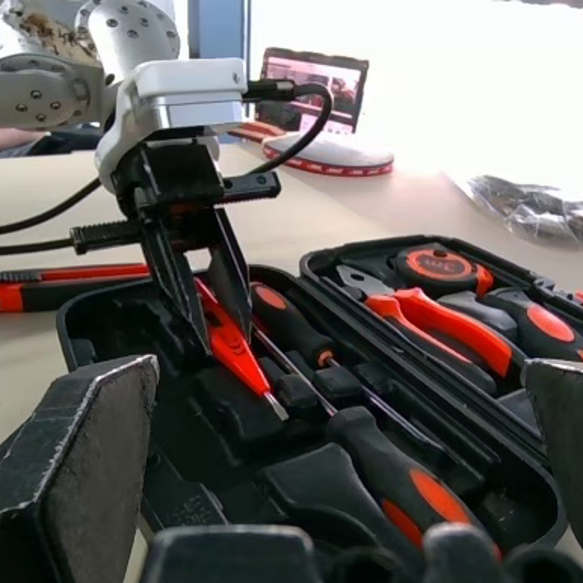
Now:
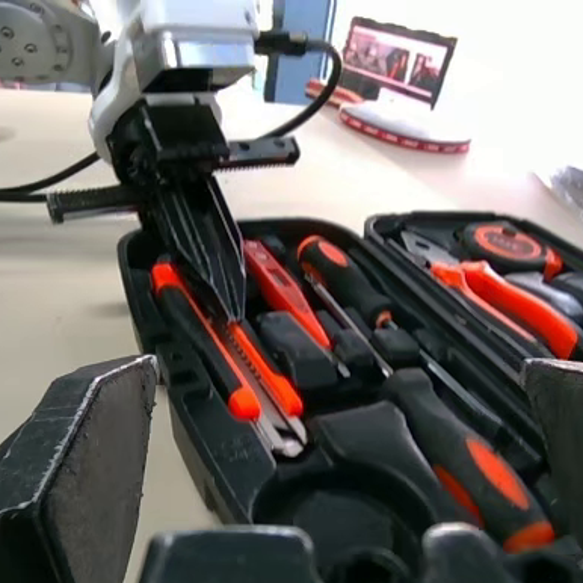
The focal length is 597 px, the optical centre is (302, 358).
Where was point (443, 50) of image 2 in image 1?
[357, 73]
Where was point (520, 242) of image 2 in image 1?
[451, 262]
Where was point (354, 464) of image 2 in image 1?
[306, 513]
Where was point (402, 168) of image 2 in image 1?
[329, 197]
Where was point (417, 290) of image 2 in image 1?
[354, 325]
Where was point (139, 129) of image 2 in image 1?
moved
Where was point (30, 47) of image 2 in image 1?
moved
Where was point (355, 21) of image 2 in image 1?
[269, 52]
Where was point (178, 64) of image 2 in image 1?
moved
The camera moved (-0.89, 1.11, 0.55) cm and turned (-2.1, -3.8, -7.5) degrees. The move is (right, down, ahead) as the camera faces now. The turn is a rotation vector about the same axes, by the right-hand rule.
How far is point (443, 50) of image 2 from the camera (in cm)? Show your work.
Match in image 1: (357, 73)
Lens distortion: small
Without the rotation = (357, 73) rotated by (2.1, 3.8, 7.5) degrees = (438, 55)
Shift in x = 438 - 443 = -5 px, too small to triangulate
Depth by eye ≈ 89.5 cm
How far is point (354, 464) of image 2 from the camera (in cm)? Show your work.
Match in image 1: (306, 513)
Lens distortion: small
Without the rotation = (306, 513) rotated by (2.1, 3.8, 7.5) degrees = (327, 492)
Shift in y = 492 - 464 = 28 px
Pixels from centre = 492 - 358 = 134 px
Depth = (focal length × move down - pixels from centre × move ahead) / shift = (597 × 1.11 - 134 × 0.55) / 28 = (662.67 - 73.7) / 28 = 588.97 / 28 = 21.0 cm
